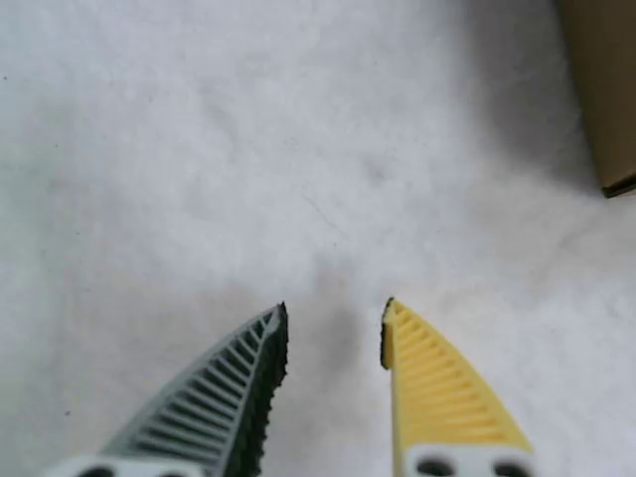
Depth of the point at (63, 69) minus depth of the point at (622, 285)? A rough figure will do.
The point at (63, 69) sits 3 cm further back.

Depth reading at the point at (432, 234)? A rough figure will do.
Roughly 18 cm from the viewpoint.

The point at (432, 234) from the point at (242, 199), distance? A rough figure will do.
Around 8 cm, point to point.

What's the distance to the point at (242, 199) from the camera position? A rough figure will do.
Around 19 cm.

